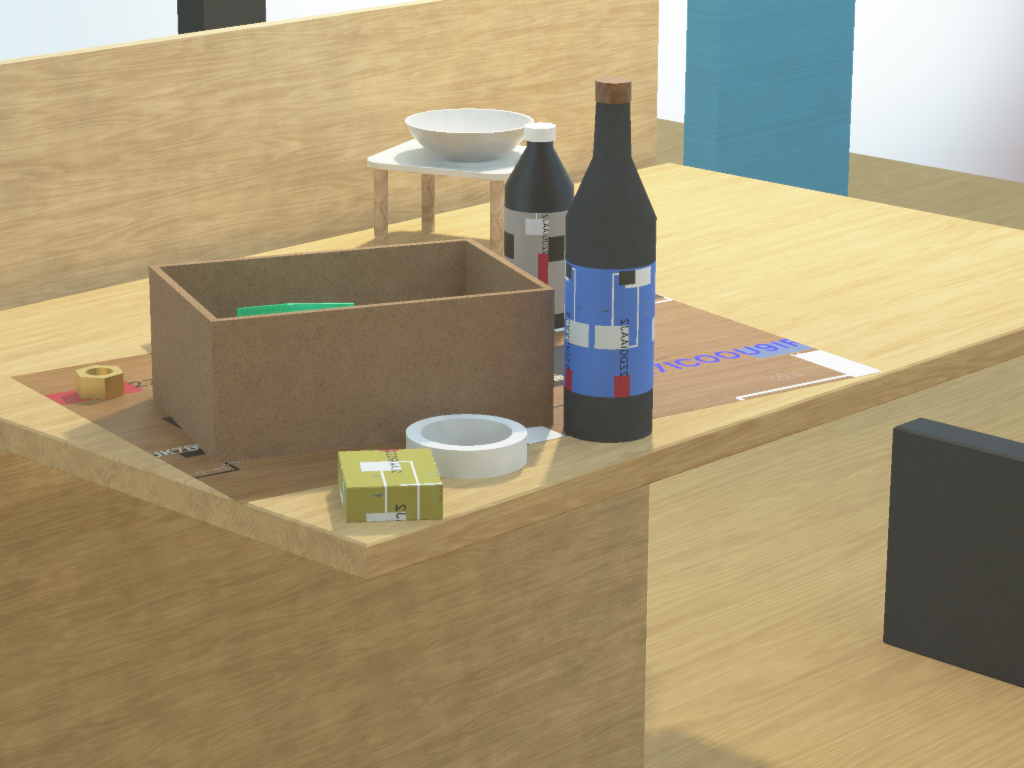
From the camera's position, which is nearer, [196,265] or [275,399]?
[275,399]

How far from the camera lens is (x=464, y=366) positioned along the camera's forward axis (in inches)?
90.77

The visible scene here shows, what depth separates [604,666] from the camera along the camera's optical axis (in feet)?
11.714

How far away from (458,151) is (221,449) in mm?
722

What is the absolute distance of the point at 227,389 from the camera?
2232 mm

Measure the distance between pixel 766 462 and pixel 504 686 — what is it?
5.479 ft

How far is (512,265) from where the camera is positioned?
239.8cm

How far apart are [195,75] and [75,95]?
157mm

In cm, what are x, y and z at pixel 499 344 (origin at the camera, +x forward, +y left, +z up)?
(231.2, 1.1, 3.3)

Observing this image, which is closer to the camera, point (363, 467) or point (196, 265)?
point (363, 467)

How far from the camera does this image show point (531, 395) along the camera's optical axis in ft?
7.665

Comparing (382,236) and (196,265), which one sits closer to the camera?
(196,265)

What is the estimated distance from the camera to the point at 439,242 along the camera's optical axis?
8.133ft

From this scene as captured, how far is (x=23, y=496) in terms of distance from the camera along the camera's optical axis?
281.4cm

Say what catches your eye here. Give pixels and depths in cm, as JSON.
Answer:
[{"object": "box", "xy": [389, 485], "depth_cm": 210.3}]

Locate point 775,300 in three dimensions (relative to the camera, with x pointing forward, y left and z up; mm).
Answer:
(2764, -266, 84)

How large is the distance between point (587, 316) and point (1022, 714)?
72.30 inches

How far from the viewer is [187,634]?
9.908ft
